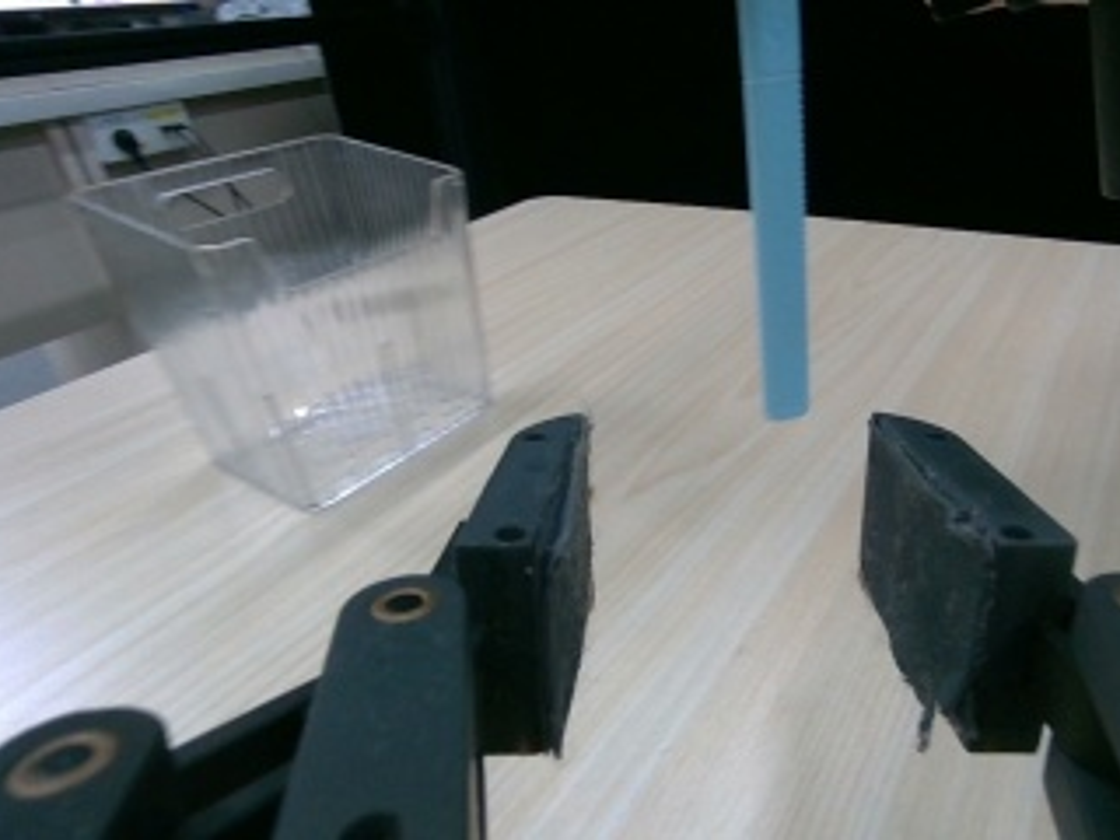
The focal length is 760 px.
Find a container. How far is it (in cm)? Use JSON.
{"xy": [278, 330], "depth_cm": 25.3}
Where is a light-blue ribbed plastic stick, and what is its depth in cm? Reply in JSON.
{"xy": [778, 376], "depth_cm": 18.5}
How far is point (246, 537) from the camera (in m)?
0.277
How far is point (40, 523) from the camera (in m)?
0.294
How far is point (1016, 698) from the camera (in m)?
0.074
